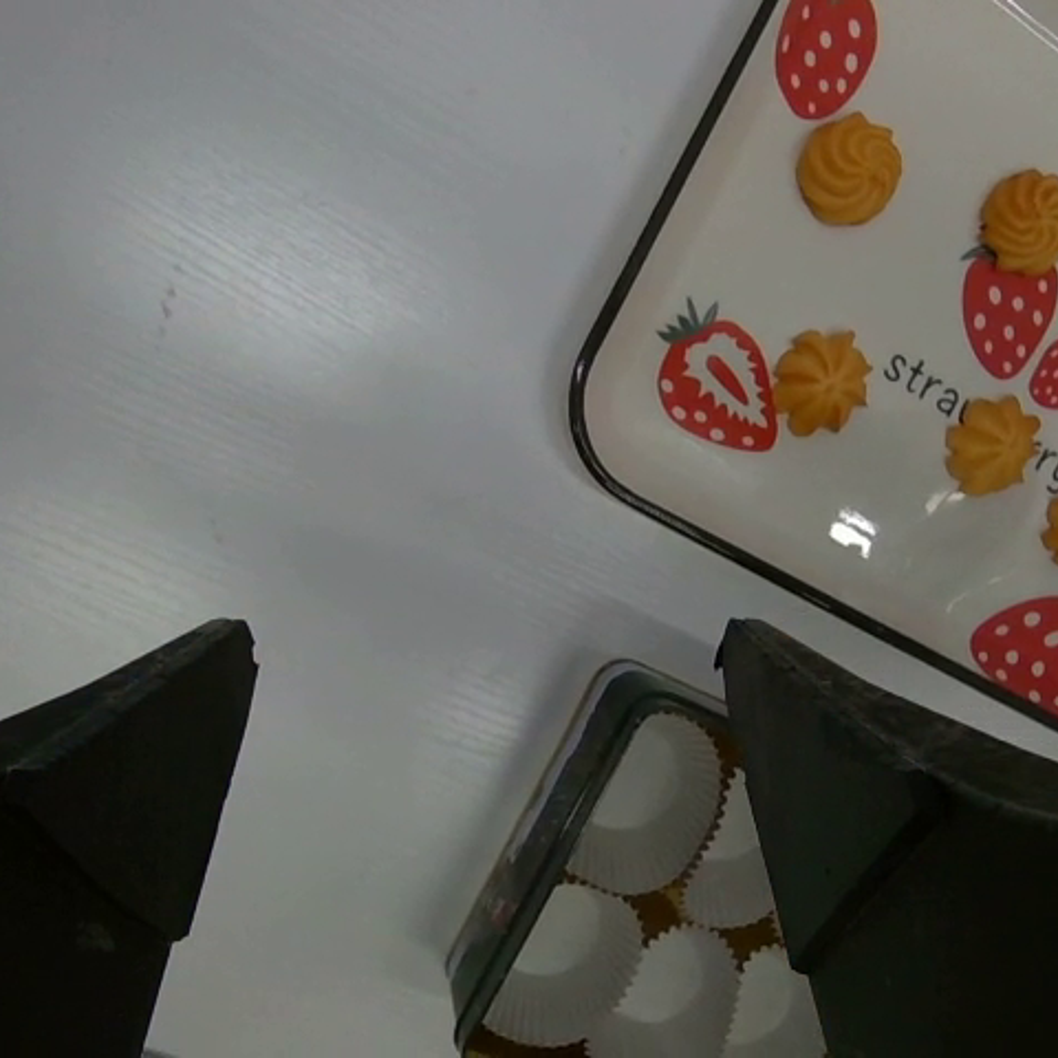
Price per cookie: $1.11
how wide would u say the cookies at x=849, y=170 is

41 millimeters wide.

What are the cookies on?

A white tray with strawberry pictures.

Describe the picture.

A dark gripper is held over a pale table with a strawberry-patterned tray of swirled cookies and a clear-sided container of white paper cups.

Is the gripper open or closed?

It is open.

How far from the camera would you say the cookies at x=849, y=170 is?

Somewhere near 330 millimeters.

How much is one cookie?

One cookie costs $1.11.

